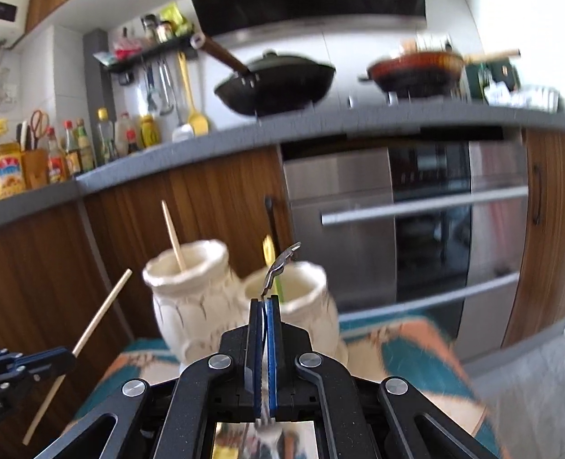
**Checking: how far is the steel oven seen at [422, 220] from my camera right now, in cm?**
I'd say 51 cm.

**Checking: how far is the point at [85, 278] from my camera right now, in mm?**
Depth: 512 mm.

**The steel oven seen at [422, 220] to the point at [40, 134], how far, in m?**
Around 1.24 m.

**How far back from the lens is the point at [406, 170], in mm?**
Close to 486 mm.

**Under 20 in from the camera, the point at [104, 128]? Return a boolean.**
False

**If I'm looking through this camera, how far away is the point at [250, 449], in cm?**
The depth is 19 cm.

